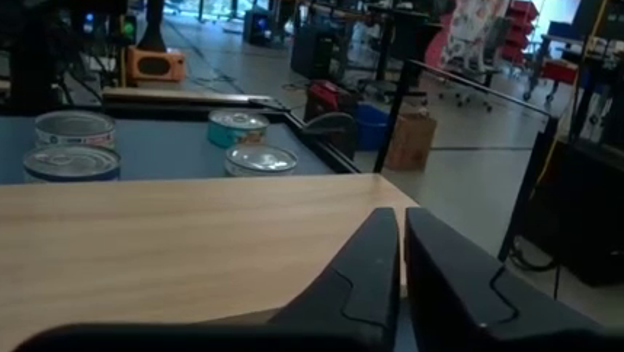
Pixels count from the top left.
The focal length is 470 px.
Does the spot at pixel x=252, y=40 lie farther from the camera than the spot at pixel x=143, y=272? Answer yes or no. Answer: Yes.
Which is farther away in this picture, the spot at pixel x=613, y=8 or the spot at pixel x=410, y=112? Answer: The spot at pixel x=410, y=112.
What depth does the camera see the spot at pixel x=216, y=336 at? A rough figure will do. Write numbers in words. Answer: Four centimetres.
Which of the two, the spot at pixel x=538, y=165 or the spot at pixel x=95, y=213, is further from the camera? Answer: The spot at pixel x=538, y=165.
